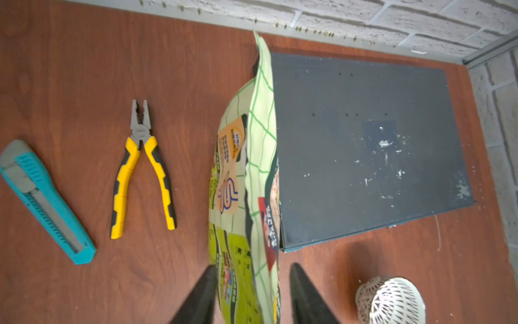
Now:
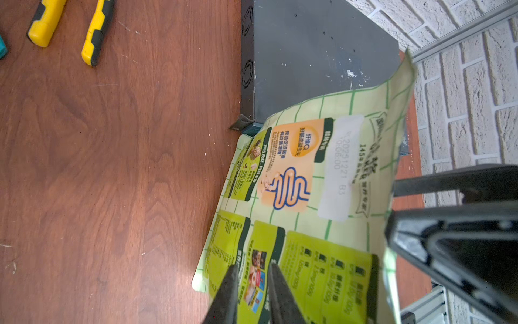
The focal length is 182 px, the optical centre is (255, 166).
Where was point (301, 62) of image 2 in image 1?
[326, 162]
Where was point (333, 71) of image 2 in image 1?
[362, 153]
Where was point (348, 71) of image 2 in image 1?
[381, 142]
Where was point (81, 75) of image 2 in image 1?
[142, 245]
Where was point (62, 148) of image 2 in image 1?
[139, 309]
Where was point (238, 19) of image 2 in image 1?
hidden
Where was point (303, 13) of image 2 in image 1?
[321, 106]
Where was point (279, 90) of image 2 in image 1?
[306, 204]
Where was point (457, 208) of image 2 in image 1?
moved
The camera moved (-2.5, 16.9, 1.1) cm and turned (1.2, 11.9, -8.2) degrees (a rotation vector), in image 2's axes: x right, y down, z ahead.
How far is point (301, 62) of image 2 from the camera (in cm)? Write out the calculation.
Match in image 1: (326, 162)
Lens distortion: small, but non-square pixels can throw off triangulation
Depth ≈ 29.3 cm
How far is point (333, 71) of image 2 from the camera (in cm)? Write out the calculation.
Match in image 1: (362, 153)
Lens distortion: small, but non-square pixels can throw off triangulation
Depth ≈ 32.8 cm
